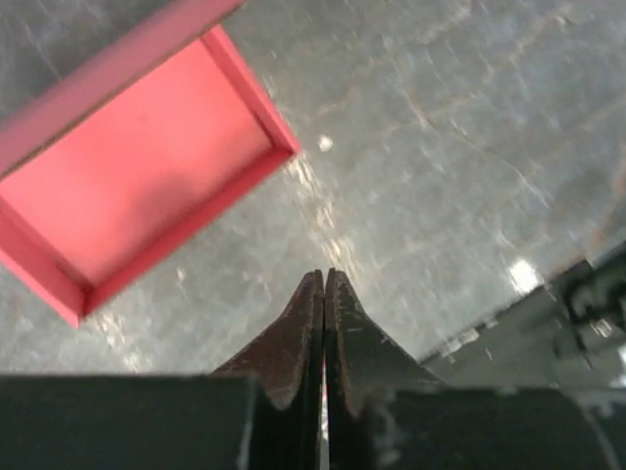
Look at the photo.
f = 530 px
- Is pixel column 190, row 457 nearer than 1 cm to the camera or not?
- No
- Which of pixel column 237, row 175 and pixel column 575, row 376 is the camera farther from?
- Pixel column 575, row 376
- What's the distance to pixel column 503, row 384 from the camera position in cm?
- 35.3 cm
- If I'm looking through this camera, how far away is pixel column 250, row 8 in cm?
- 24.2 cm
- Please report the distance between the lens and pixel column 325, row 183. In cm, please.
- 27.6 cm
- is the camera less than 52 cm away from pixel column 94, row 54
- Yes
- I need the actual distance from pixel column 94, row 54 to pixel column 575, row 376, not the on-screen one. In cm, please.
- 36.4 cm
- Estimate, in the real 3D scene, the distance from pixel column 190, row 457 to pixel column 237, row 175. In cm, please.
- 23.4 cm
